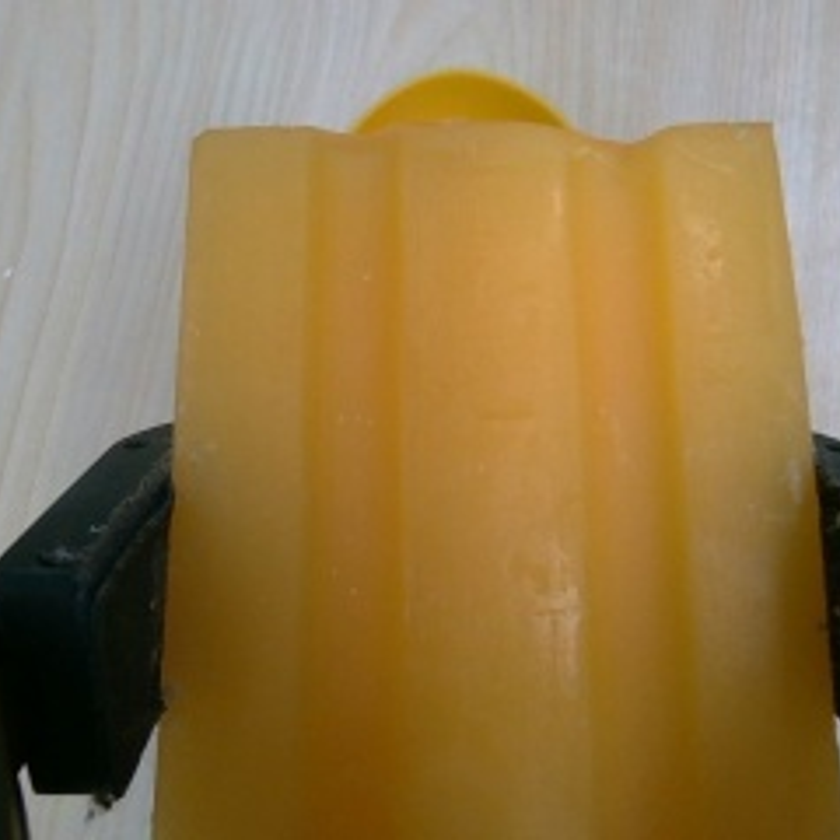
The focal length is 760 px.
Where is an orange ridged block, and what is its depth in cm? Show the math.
Position in the image: (498, 607)
Edge pixels: (176, 481), (810, 481)
Apparent size = 810 − 176 = 634 px
Physical size ≈ 6.6 cm
Depth = focal length × physical size ÷ apparent size = 760 × 6.6 ÷ 634 = 7.9 cm
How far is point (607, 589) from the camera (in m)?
0.076
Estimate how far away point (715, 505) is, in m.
0.077
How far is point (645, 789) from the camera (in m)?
0.074
